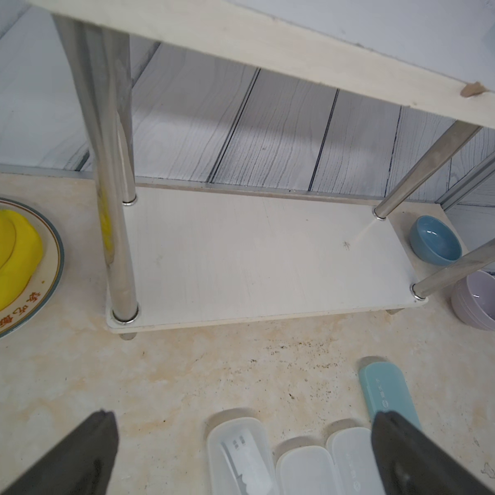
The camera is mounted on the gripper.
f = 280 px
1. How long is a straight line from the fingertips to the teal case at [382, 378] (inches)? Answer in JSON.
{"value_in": 16}
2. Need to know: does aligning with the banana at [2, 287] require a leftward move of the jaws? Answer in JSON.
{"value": true}
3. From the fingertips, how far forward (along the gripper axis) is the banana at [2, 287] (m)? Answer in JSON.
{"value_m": 0.19}
